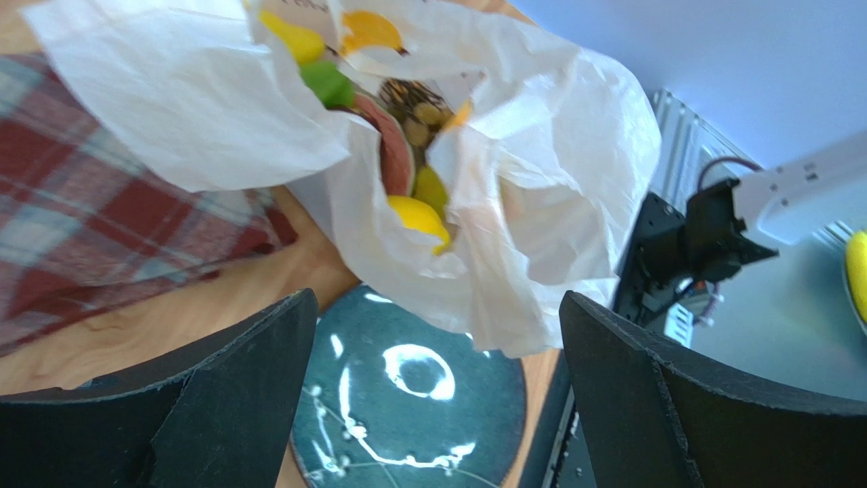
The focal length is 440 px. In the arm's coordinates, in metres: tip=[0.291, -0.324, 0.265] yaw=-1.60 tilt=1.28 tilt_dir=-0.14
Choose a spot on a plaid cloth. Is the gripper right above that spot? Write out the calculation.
Plaid cloth: at (112, 238)
Where the gripper would land: (333, 374)
Gap right in the picture ≈ -0.167 m
Gap up in the picture ≈ 0.081 m
Picture right, in the arm's axes = (cos(yaw), sin(yaw)) = (cos(-1.60), sin(-1.60)) = (-0.029, -1.000)
Picture up, in the arm's axes = (-sin(yaw), cos(yaw)) = (1.000, -0.029)
Move = gap right · picture right + gap up · picture up = -0.167 · (-0.029, -1.000) + 0.081 · (1.000, -0.029) = (0.086, 0.165) m
New position = tip + move = (0.291, -0.324) + (0.086, 0.165) = (0.377, -0.159) m
Length of the move = √(0.086² + 0.165²) = 0.186 m
Lined up (within 0.02 m)? 0.186 ≥ 0.02, so no
